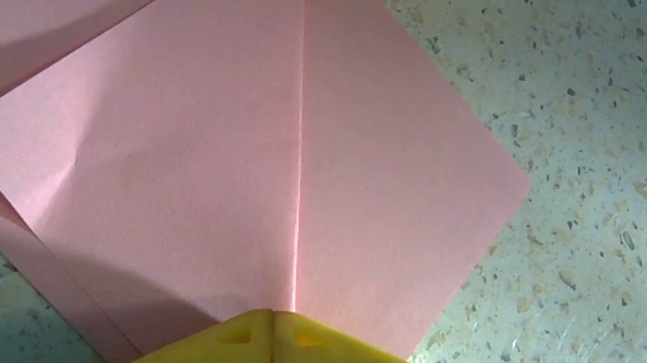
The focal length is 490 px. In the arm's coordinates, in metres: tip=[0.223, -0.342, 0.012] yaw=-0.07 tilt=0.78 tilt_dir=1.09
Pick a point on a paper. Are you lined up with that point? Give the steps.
Paper: pixel (239, 111)
Spot straight below the gripper: (266, 340)
Gap right in the image ≈ -0.006 m
Gap up in the image ≈ 0.045 m
Image right, in the arm's axes = (cos(yaw), sin(yaw)) = (cos(-0.07), sin(-0.07)) = (0.998, -0.070)
Image up, in the arm's axes = (-sin(yaw), cos(yaw)) = (0.070, 0.998)
Move = gap right * image right + gap up * image up = -0.006 * (0.998, -0.070) + 0.045 * (0.070, 0.998) = (-0.003, 0.045) m
New position = tip + move = (0.223, -0.342) + (-0.003, 0.045) = (0.220, -0.297) m
Distance to move = sqrt((-0.003)^2 + 0.045^2) = 0.045 m
Lined up (within 0.02 m)? 0.045 >= 0.02, so no
